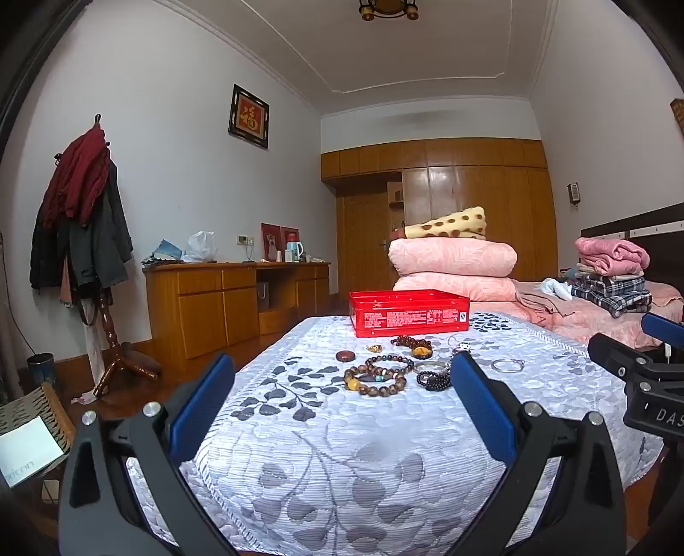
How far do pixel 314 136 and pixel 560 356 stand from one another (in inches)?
177.31

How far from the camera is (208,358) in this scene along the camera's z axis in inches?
59.76

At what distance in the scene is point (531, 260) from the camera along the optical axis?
3.02 m

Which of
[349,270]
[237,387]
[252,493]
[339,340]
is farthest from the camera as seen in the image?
[349,270]

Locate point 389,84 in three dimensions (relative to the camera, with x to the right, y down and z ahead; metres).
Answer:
(0.698, -2.984, 3.146)

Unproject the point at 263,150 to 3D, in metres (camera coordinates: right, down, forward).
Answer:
(-0.955, -1.557, 2.759)

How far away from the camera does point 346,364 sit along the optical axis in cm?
36.4

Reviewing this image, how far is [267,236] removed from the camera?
2.91m

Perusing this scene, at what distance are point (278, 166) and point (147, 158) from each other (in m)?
1.85

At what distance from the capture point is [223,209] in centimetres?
225.3

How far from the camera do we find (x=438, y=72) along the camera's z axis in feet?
8.85

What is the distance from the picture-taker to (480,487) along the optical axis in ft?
0.38

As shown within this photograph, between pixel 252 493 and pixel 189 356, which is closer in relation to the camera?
pixel 252 493

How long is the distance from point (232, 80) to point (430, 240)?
277.1cm

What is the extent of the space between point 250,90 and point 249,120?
45.6 centimetres

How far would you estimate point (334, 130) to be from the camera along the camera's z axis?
4.04m

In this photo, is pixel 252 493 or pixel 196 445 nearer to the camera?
pixel 196 445

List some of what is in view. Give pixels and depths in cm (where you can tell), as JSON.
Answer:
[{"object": "coat stand", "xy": [108, 330]}, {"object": "red tin box", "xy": [409, 312], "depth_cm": 49.8}, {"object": "wooden desk", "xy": [231, 300], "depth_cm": 179.0}, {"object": "white leaf-pattern cloth", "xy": [325, 453], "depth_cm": 16.8}]
